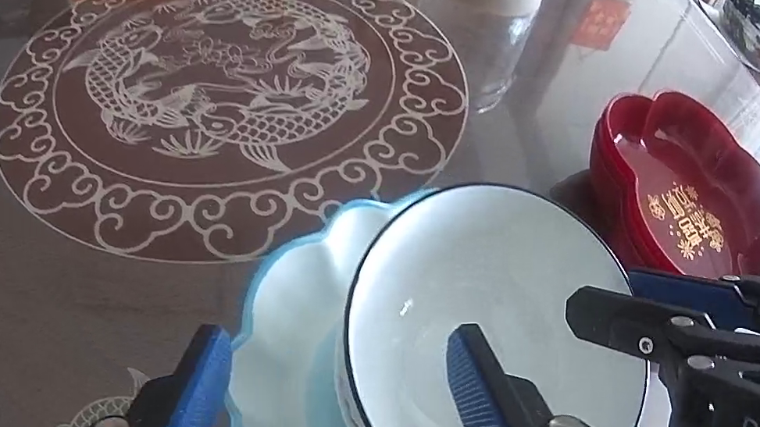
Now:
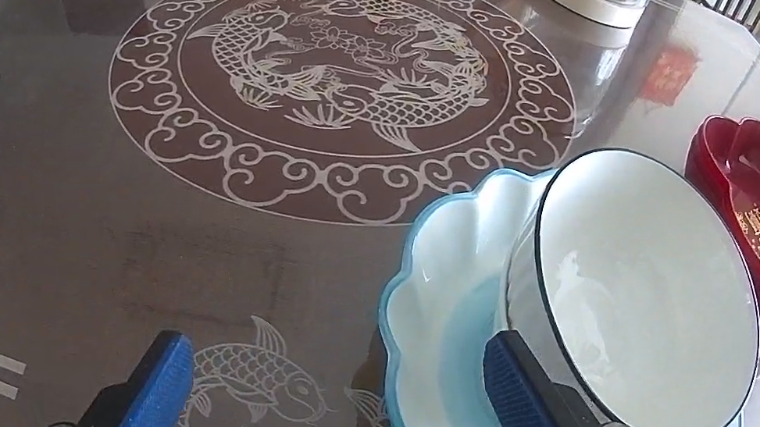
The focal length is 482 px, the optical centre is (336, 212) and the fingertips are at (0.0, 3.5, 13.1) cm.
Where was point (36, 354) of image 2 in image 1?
out of view
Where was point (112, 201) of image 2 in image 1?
out of view
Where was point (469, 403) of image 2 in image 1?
out of view
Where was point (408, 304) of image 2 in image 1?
[255, 361]
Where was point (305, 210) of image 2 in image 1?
[172, 251]
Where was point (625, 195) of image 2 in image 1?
[479, 233]
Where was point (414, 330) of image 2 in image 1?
[269, 382]
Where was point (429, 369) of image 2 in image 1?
[294, 416]
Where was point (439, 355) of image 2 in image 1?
[306, 397]
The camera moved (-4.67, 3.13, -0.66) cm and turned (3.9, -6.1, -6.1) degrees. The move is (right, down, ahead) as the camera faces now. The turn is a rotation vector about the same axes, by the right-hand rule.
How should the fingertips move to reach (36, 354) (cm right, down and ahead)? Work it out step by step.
In image 1: out of view, so can't triangulate
Depth ≈ 19.6 cm
Right of the camera ≈ -14.8 cm
Down from the camera ≈ 7.0 cm
Offset = (right, down, depth) - fingertips = (-14.8, 7.0, 19.6) - (0.0, 3.5, 13.1) = (-14.8, 3.5, 6.5) cm
If I closed now, would that point be between the fingertips? no
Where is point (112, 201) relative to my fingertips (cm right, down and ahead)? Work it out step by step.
In image 1: out of view, so can't triangulate
Depth ≈ 25.5 cm
Right of the camera ≈ -12.8 cm
Down from the camera ≈ -0.7 cm
Offset = (right, down, depth) - fingertips = (-12.8, -0.7, 25.5) - (0.0, 3.5, 13.1) = (-12.8, -4.2, 12.4) cm
If I closed now, would that point be between the fingertips? no
